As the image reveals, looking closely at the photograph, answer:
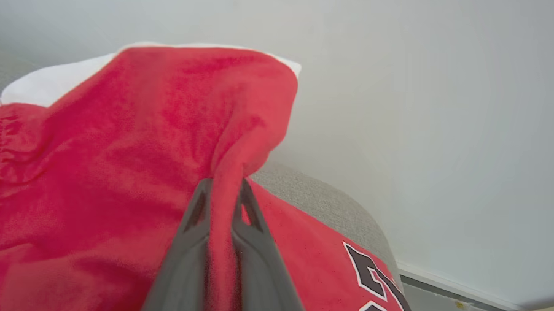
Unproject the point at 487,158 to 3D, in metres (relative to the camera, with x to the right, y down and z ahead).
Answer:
(0.280, 0.005, 0.445)

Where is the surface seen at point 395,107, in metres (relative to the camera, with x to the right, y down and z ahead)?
(0.142, -0.059, 0.397)

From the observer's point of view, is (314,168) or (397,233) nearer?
(314,168)

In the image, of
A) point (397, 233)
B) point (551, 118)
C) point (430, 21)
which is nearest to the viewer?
point (430, 21)

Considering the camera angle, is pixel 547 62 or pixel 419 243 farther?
pixel 419 243

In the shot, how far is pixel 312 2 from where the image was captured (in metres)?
0.317

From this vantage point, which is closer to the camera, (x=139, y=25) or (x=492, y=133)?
(x=139, y=25)

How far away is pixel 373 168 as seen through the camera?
0.472 meters

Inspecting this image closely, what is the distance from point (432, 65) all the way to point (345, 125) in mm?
114

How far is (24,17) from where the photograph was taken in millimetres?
322

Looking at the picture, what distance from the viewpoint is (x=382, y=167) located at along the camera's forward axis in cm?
46.9

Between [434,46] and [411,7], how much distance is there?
5.2 centimetres

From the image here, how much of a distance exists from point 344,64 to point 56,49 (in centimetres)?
34.9

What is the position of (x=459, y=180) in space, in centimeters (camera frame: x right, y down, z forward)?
(26.2, 3.7, 47.6)

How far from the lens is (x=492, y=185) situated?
47.7 cm

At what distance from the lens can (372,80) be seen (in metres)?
0.373

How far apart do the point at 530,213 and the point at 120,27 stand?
65.2cm

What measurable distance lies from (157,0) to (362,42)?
0.219 m

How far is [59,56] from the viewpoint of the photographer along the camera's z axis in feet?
1.170

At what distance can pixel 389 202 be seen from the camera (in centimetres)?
52.3

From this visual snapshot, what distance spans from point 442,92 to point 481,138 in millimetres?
97

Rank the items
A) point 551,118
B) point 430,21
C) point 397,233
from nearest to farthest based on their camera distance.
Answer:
1. point 430,21
2. point 551,118
3. point 397,233

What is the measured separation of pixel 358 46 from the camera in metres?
0.347
